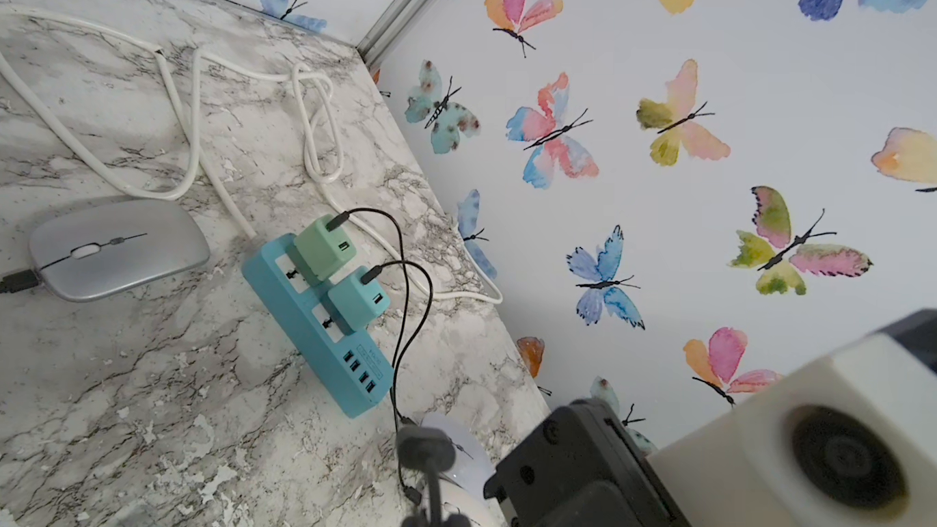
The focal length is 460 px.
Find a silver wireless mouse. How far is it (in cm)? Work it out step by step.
Location: (114, 246)
Edges: (106, 203), (130, 287)
Apparent span = √((130 - 106)² + (287 - 203)²) = 87 px
Actual span ≈ 5.7 cm
Distance from the camera = focal length × actual span / apparent span = 460 × 5.7 / 87 = 30.1 cm
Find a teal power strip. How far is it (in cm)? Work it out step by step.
Location: (346, 360)
Edges: (262, 247), (378, 402)
Apparent span = √((378 - 262)² + (402 - 247)²) = 194 px
Actual span ≈ 15.7 cm
Distance from the camera = focal length × actual span / apparent span = 460 × 15.7 / 194 = 37.2 cm
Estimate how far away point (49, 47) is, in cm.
35.3
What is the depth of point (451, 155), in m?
0.780
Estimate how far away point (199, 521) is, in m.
0.286
